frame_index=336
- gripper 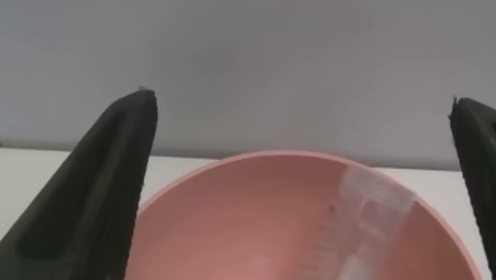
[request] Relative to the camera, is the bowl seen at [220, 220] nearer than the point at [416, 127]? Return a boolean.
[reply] true
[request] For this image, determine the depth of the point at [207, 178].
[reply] The point at [207, 178] appears at a camera distance of 228 millimetres.
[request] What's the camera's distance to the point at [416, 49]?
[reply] Along the camera's viewing axis, the point at [416, 49] is 260 millimetres out.
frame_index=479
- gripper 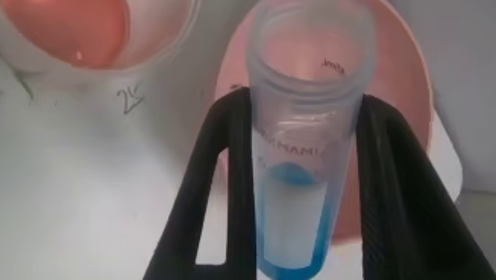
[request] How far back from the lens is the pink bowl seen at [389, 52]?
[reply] The pink bowl seen at [389, 52] lies at roughly 311 millimetres from the camera.
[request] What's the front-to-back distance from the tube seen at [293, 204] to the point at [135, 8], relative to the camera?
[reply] With the tube seen at [293, 204] set to zero depth, the point at [135, 8] sits at 151 millimetres.
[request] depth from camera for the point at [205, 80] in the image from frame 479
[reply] The range from the camera to the point at [205, 80] in the image from frame 479 is 314 millimetres.
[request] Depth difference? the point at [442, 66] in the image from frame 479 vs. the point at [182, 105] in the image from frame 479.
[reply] The front-to-back separation from the point at [182, 105] in the image from frame 479 back to the point at [442, 66] in the image from frame 479 is 74 millimetres.
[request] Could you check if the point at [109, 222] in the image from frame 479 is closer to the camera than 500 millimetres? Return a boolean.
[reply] true
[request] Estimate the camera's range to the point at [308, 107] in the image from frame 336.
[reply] The point at [308, 107] in the image from frame 336 has a depth from the camera of 297 millimetres.
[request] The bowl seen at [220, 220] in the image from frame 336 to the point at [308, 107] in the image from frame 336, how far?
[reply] The bowl seen at [220, 220] in the image from frame 336 and the point at [308, 107] in the image from frame 336 sit about 97 millimetres from each other.
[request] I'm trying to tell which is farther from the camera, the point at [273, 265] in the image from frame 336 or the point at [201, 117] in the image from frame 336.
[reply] Given the point at [273, 265] in the image from frame 336 and the point at [201, 117] in the image from frame 336, the farther one from the lens is the point at [201, 117] in the image from frame 336.
